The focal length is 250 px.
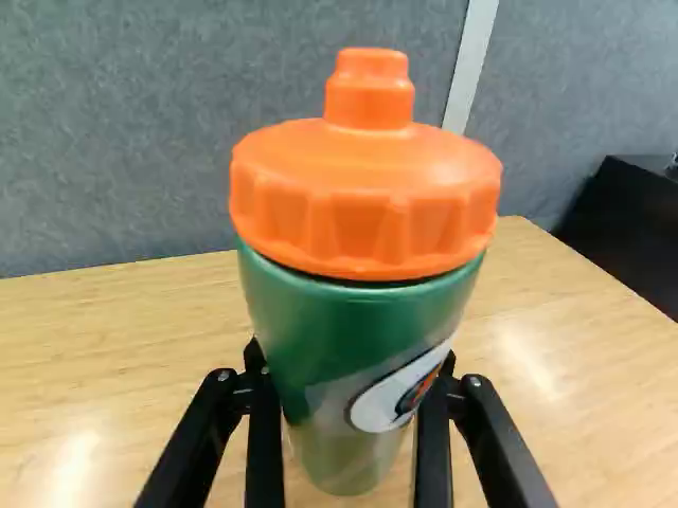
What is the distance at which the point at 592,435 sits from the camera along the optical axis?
0.636 feet

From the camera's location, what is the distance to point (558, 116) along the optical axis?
39.7cm

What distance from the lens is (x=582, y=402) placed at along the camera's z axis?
0.21m

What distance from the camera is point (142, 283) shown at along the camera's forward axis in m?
0.31

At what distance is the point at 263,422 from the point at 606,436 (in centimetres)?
26.7

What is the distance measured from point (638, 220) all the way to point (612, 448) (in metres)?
0.45

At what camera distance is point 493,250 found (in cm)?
38.4

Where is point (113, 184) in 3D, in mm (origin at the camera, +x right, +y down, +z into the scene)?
(-286, -98, 300)

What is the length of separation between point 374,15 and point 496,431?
37.8 centimetres

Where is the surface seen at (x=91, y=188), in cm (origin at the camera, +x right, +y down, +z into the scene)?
(-31.1, -9.2, 29.6)

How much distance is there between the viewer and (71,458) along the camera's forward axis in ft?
0.56

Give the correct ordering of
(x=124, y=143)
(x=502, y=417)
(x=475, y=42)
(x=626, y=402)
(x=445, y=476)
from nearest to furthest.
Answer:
(x=445, y=476), (x=502, y=417), (x=626, y=402), (x=124, y=143), (x=475, y=42)

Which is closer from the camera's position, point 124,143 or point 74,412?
point 74,412

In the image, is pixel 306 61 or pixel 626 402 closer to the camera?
pixel 626 402

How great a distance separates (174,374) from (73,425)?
7.4cm

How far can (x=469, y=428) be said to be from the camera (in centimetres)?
11.4

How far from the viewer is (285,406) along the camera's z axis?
101 millimetres
